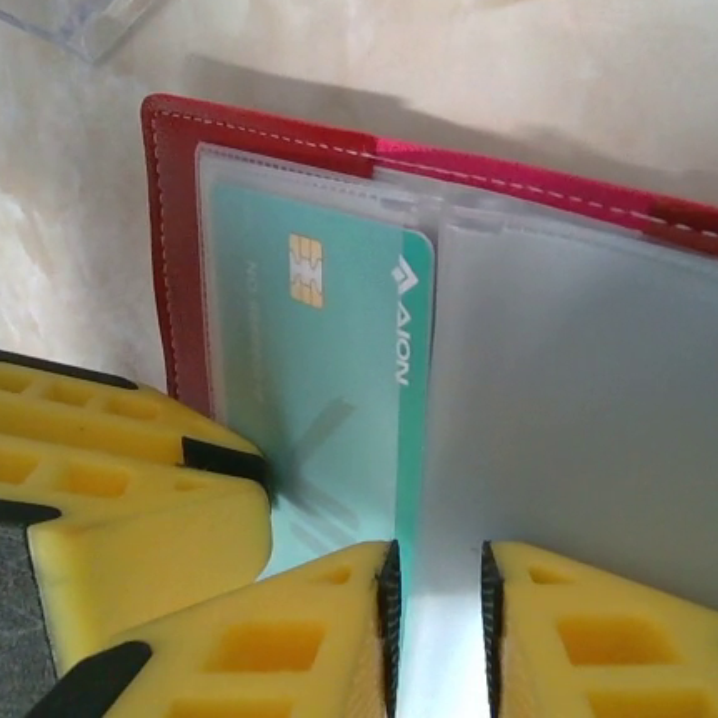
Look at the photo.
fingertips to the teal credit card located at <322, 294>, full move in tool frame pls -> 2.0 centimeters left; 2.9 centimeters up; 3.2 centimeters forward.
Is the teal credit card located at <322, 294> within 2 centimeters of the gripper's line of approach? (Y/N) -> N.
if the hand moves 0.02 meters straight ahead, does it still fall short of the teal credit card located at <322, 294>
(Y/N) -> Y.
